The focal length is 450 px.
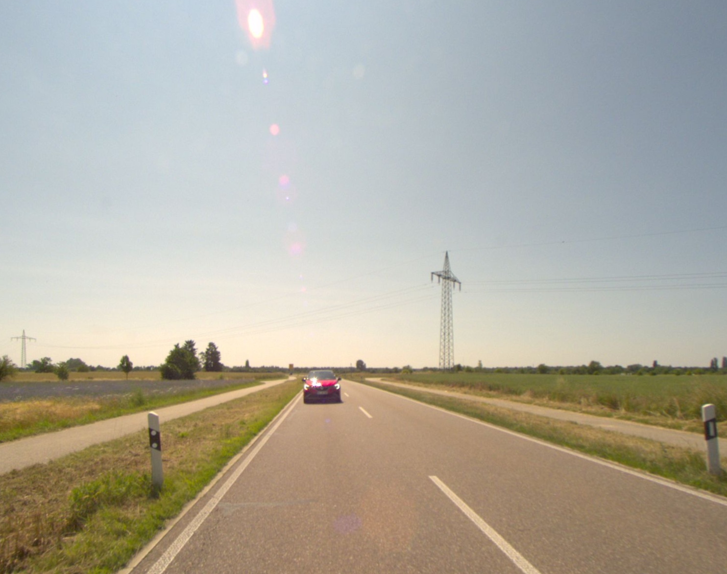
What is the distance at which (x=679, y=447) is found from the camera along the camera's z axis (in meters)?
10.7

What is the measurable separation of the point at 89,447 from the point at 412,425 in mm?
8557

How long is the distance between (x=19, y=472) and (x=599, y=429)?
588 inches

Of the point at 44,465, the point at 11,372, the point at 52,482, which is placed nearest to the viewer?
the point at 52,482

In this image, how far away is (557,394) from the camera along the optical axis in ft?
74.1

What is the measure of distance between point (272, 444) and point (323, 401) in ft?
44.0

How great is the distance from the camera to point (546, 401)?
71.8ft

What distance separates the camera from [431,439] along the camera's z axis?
396 inches

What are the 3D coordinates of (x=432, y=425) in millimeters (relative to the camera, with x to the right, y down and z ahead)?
(1935, 3947, 12462)

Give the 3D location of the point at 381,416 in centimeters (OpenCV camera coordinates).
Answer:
(59, 448, 1510)

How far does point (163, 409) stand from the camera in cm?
2004

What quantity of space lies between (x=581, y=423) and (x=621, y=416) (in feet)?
7.15

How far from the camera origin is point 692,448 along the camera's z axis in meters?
10.6

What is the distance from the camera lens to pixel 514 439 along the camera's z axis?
1001 cm

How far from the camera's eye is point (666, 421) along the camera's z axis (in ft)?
49.3

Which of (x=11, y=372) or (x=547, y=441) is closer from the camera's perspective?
(x=547, y=441)

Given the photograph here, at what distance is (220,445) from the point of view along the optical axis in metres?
8.98

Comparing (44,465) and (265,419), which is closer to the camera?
(44,465)

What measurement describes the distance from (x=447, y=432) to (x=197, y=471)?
6671 mm

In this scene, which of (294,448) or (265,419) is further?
(265,419)

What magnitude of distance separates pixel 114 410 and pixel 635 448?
1829cm

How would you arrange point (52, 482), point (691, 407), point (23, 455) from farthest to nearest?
point (691, 407) > point (23, 455) > point (52, 482)

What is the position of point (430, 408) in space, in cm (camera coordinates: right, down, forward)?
(265, 490, 1769)
